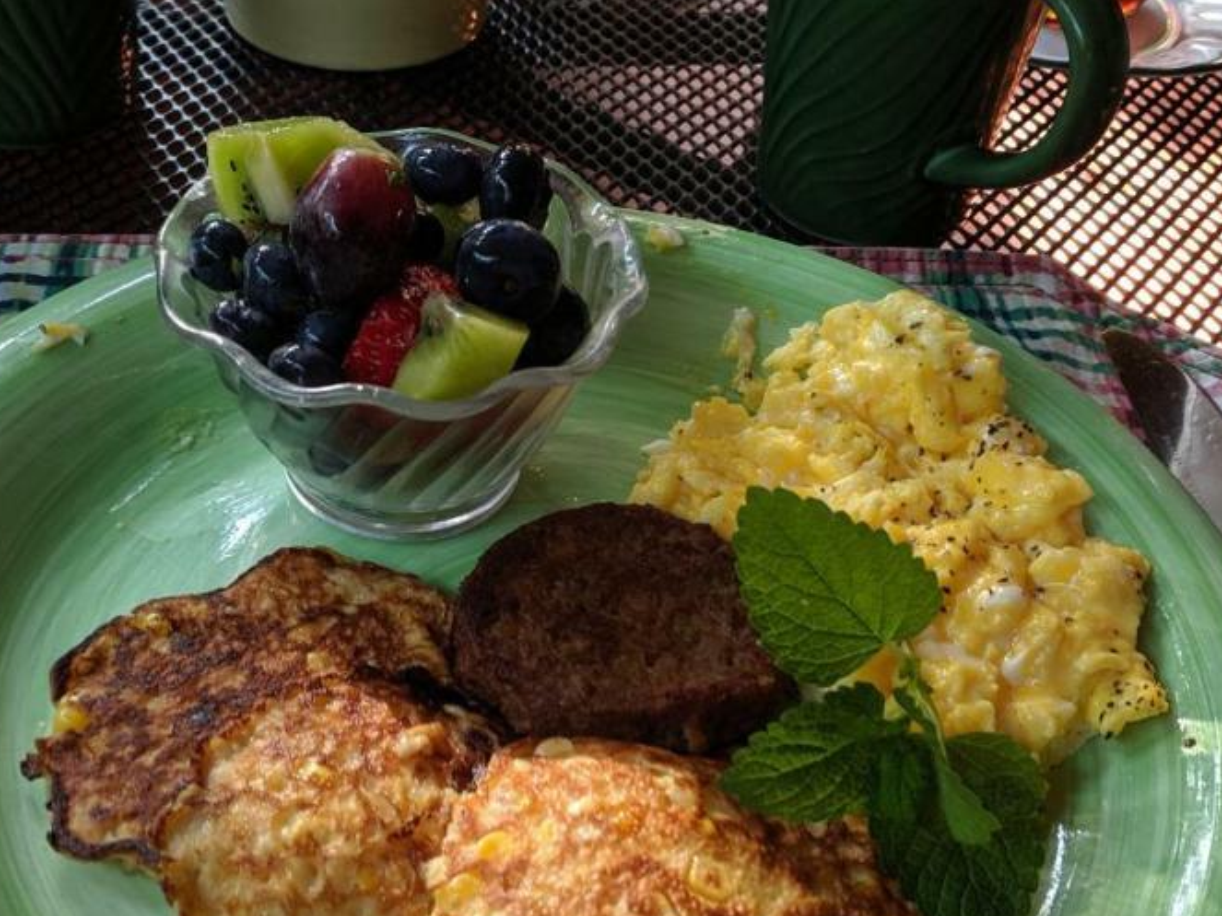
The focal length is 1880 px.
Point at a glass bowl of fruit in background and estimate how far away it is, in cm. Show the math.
Position in the image: (397, 308)
Opposite edges: (161, 238), (596, 371)
Size in pixels = sqrt((596 - 161)^2 + (371 - 238)^2) = 455 px
Actual size: about 9.2 cm
Distance from the camera = focal length * actual size / size in pixels = 1880 * 9.2 / 455 = 38.0 cm
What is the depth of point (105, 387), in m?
0.41
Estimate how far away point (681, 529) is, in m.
0.39
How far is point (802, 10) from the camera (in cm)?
45.5
